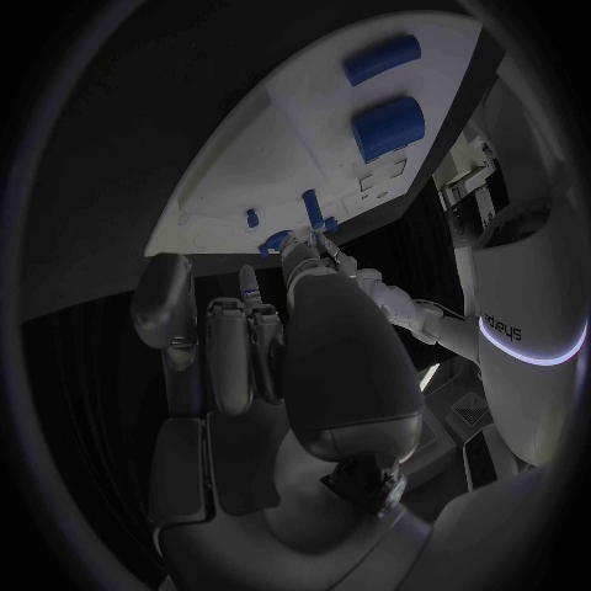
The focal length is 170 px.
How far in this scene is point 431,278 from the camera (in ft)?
3.737

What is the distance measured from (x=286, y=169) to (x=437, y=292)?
5.291 feet

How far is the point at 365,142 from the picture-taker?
105mm

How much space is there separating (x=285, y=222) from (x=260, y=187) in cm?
14.7

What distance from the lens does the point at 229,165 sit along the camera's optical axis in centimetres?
10.4

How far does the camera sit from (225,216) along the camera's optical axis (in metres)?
0.167

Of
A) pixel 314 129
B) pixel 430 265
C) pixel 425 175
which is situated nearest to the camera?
pixel 314 129

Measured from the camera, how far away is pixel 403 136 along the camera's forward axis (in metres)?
0.095

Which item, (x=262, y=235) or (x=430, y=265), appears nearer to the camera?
(x=262, y=235)

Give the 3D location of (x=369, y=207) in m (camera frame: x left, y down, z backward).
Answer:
(-0.188, -0.166, -0.351)

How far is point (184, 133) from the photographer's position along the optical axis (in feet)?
0.260

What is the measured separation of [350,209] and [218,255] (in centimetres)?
28.6

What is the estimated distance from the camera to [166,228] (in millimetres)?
152

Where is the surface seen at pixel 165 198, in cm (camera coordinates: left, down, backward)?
(12.1, -7.3, -12.2)

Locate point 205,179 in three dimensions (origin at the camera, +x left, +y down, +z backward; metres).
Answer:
(0.066, -0.070, -0.104)

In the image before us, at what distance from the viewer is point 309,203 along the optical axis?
0.606ft

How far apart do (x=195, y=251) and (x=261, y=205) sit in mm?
147

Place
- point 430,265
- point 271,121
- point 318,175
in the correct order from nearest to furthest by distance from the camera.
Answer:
point 271,121, point 318,175, point 430,265

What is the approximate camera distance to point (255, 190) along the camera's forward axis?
14.6 centimetres

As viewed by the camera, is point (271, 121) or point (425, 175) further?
point (425, 175)

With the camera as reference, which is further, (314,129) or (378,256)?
(378,256)

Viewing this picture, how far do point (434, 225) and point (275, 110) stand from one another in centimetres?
162.2

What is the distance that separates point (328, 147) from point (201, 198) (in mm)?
127
